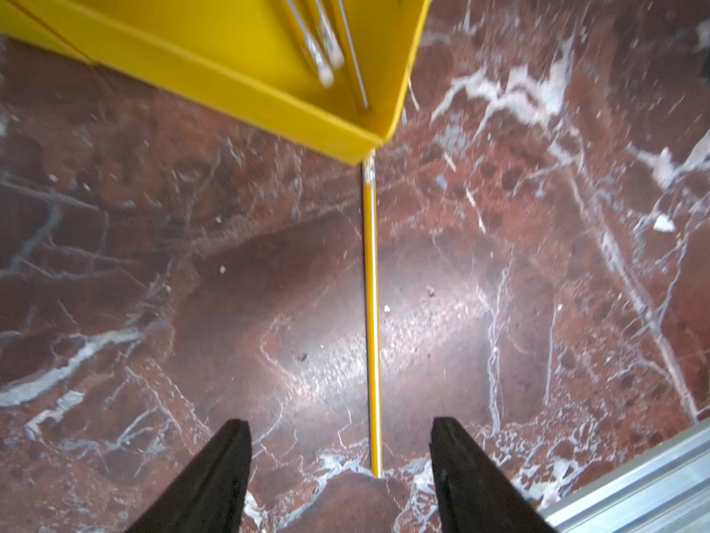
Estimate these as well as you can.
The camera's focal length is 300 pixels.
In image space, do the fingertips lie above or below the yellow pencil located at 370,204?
below
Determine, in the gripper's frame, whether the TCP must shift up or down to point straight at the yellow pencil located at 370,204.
up
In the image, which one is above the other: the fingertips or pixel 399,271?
pixel 399,271
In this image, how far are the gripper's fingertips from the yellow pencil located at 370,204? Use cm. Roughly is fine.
11
